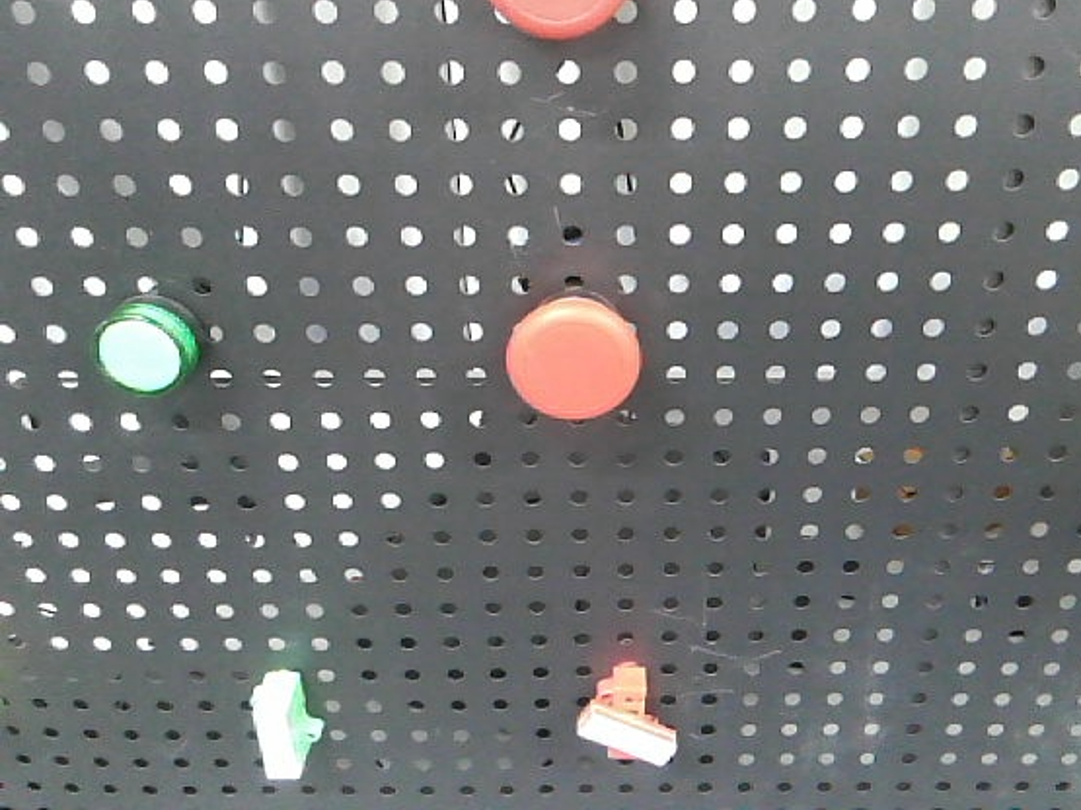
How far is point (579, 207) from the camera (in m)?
0.278
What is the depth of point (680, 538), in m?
0.331
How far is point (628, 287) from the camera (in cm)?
28.9
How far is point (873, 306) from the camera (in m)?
0.293
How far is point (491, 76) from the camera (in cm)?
26.1
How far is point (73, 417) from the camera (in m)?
0.307
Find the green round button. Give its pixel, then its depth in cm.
(137, 347), 28.3 cm
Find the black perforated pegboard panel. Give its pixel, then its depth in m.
(914, 207), 0.280 m
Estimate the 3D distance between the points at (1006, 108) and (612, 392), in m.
0.137
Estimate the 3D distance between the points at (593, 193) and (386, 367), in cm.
8.5
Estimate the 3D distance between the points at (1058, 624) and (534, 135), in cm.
25.7
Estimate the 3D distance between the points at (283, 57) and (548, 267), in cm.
9.2
